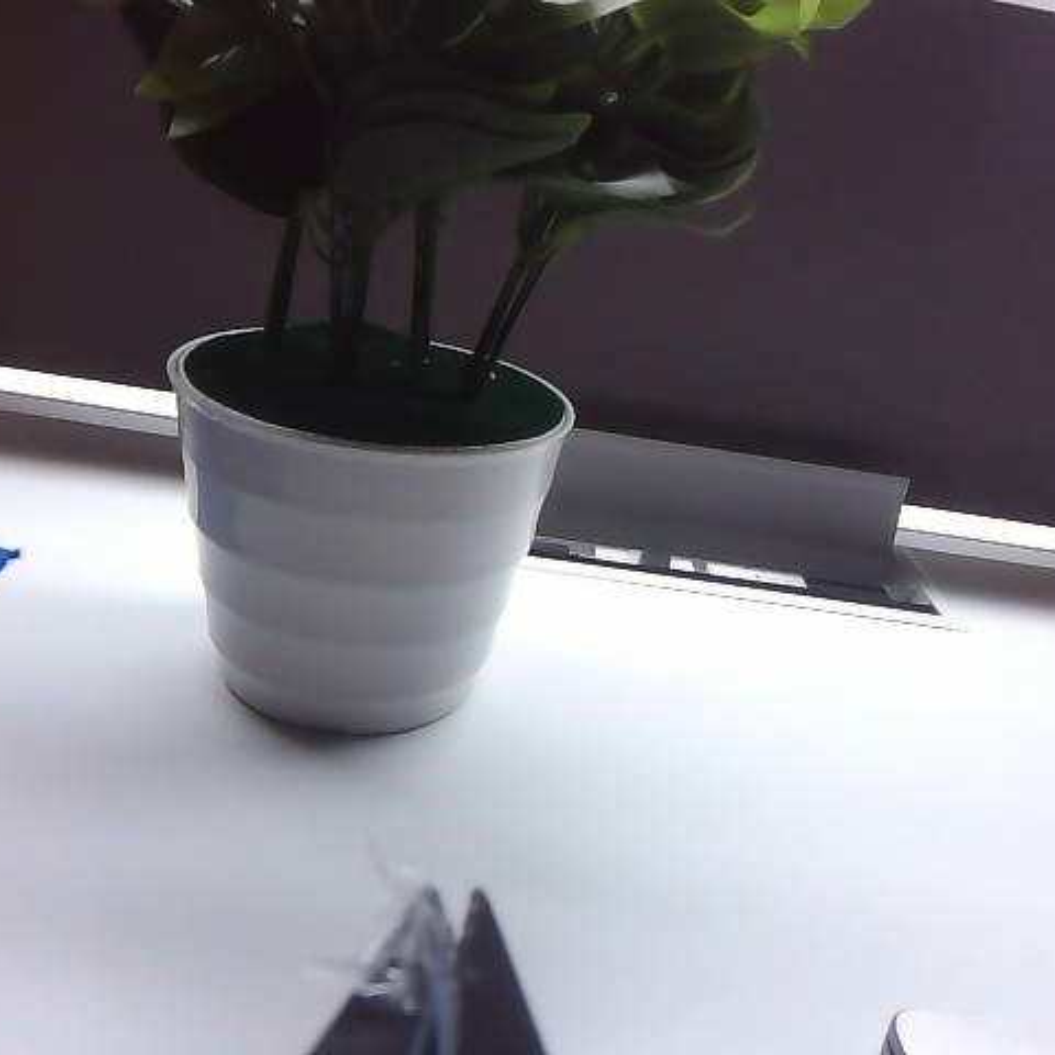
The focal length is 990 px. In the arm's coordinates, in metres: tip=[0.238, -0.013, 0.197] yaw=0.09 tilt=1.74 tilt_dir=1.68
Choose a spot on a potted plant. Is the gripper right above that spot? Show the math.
Potted plant: at (368, 462)
Spot straight below the gripper: below the picture
Error right in the picture ≈ -0.051 m
Error up in the picture ≈ 0.252 m
Picture right, in the arm's axes = (cos(yaw), sin(yaw)) = (cos(0.09), sin(0.09)) = (0.996, 0.090)
Picture up, in the arm's axes = (-sin(yaw), cos(yaw)) = (-0.090, 0.996)
Move = error right × picture right + error up × picture up = -0.051 × (0.996, 0.090) + 0.252 × (-0.090, 0.996) = (-0.073, 0.246) m
Goal = tip + move = (0.238, -0.013) + (-0.073, 0.246) = (0.165, 0.233) m
Length of the move = √((-0.073)² + 0.246²) = 0.257 m
Lined up (within 0.02 m)? 0.257 ≥ 0.02, so no
